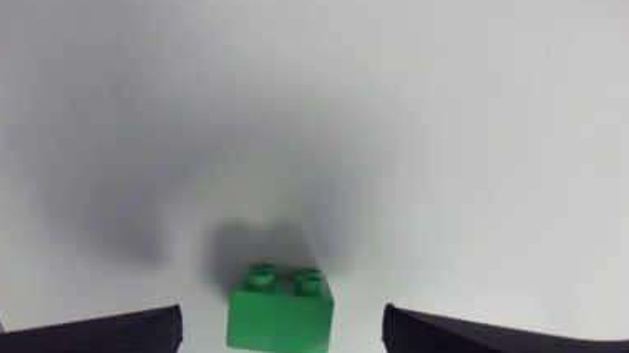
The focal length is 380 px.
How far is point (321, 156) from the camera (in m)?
0.14
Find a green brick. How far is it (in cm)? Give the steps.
Pixel: (281, 304)
Edges: (230, 304), (331, 315)
Apparent span = √((331 - 230)² + (315 - 304)²) = 102 px
Real span ≈ 3.0 cm
Distance from the camera = focal length · real span / apparent span = 380 · 3.0 / 102 = 11.2 cm
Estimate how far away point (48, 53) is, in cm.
14.2
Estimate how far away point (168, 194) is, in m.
0.14
